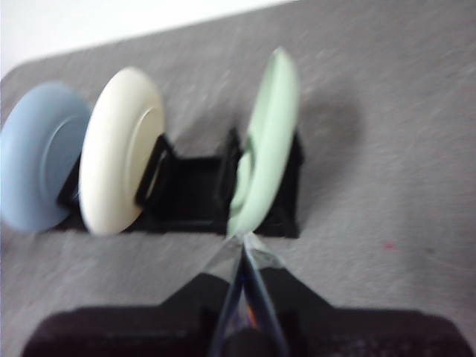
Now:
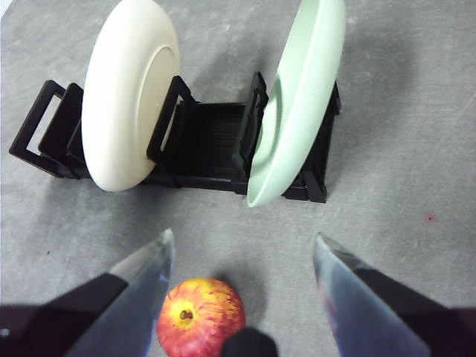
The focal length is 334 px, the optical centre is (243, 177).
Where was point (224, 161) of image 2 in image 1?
[206, 207]
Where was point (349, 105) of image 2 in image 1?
[312, 155]
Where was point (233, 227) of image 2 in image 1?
hidden
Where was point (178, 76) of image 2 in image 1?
[165, 134]
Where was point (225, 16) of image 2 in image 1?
[203, 87]
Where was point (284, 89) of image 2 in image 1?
[257, 143]
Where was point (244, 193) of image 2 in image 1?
[224, 233]
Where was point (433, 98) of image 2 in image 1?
[380, 148]
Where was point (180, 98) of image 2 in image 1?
[164, 154]
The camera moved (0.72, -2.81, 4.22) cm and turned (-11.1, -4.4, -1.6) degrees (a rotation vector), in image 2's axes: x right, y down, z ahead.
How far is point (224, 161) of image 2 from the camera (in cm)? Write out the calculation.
Same point in image 1: (206, 207)
Lens distortion: small
Corrected for the turn = (206, 207) rotated by (11.1, 4.4, 1.6) degrees = (232, 141)
Parallax in y = 141 - 161 = -20 px
Pixels from centre = 141 - 177 = -36 px
Depth = (focal length × move down - pixels from centre × move ahead) / parallax = (334 × (-2.81) - (-36) × 4.22) / (-20) = (-938.54 - (-151.92)) / (-20) = -786.62 / (-20) = 39.3 cm
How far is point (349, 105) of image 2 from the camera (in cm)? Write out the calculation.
Same point in image 1: (312, 155)
Lens distortion: small
Corrected for the turn = (312, 155) rotated by (11.1, 4.4, 1.6) degrees = (344, 90)
Parallax in y = 90 - 105 = -15 px
Pixels from centre = 90 - 177 = -87 px
Depth = (focal length × move down - pixels from centre × move ahead) / parallax = (334 × (-2.81) - (-87) × 4.22) / (-15) = (-938.54 - (-367.14)) / (-15) = -571.4 / (-15) = 38.1 cm
